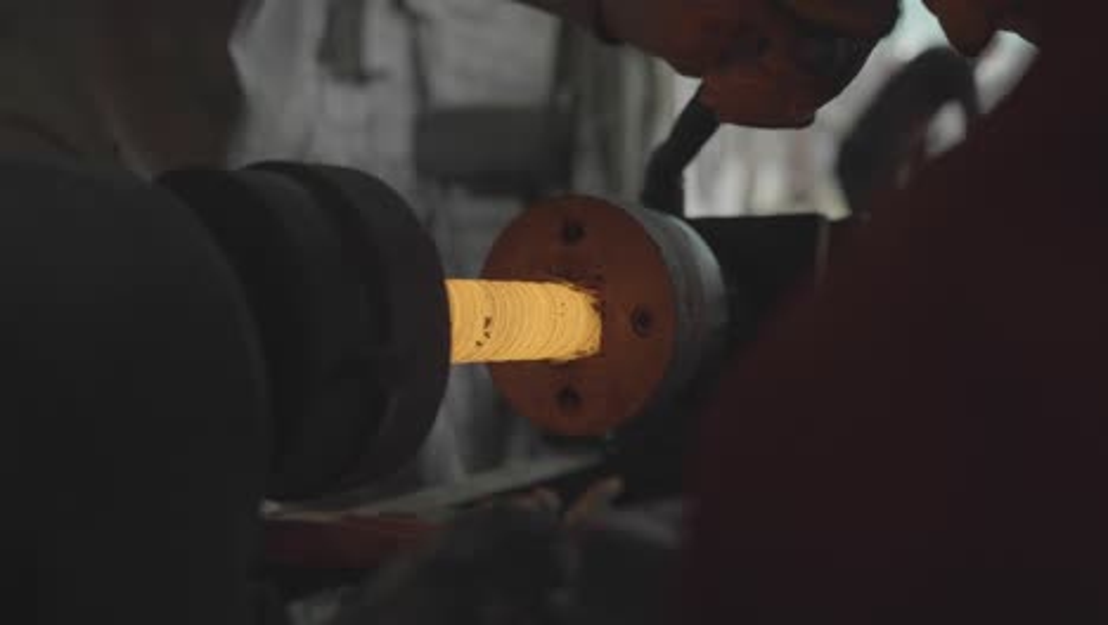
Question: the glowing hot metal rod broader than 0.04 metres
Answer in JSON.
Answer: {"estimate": true}

